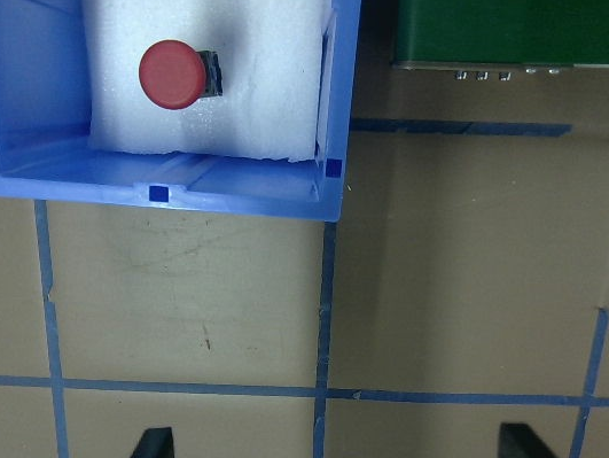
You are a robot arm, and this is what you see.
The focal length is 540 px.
(1) Need depth of the surface at 234,52 from the camera.
Solution: About 0.376 m
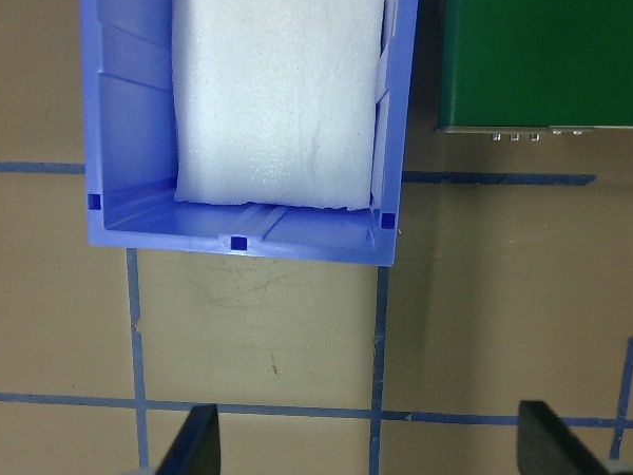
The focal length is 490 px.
(2) Need depth of the surface at 18,169 from the camera.
Solution: About 0.477 m
